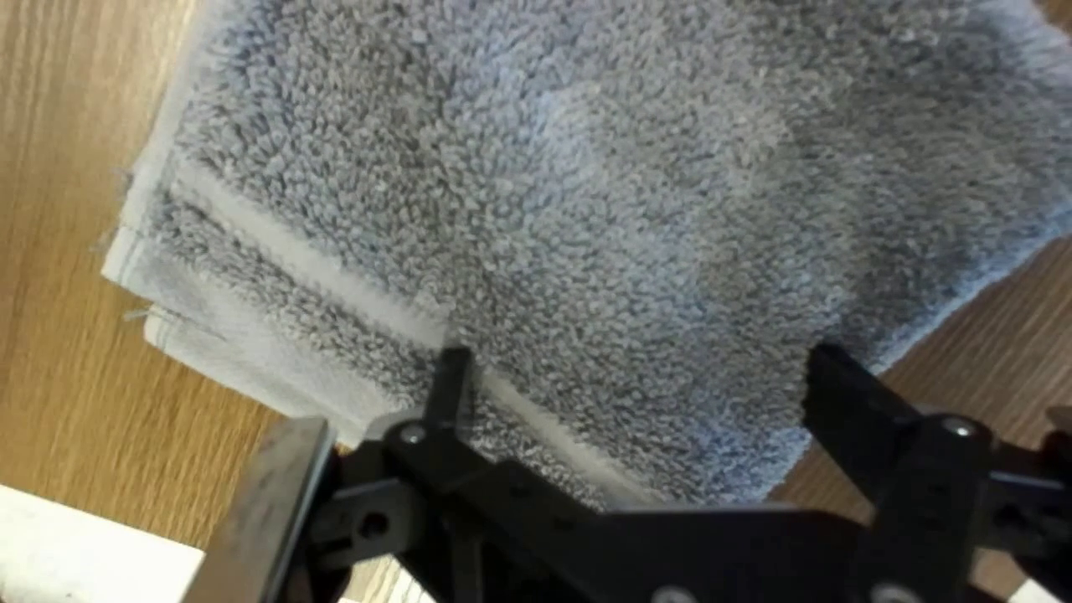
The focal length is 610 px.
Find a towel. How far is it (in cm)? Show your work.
Pixel: (626, 191)
Edges: (108, 253), (1031, 253)
Span in the image = 1031 − 108 = 923 px
Physical span ≈ 22.7 cm
Distance from the camera = focal length × physical span ÷ span in the image = 610 × 22.7 ÷ 923 = 15.0 cm
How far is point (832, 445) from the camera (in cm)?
14.6
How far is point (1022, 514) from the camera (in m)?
0.113
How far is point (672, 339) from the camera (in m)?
0.162
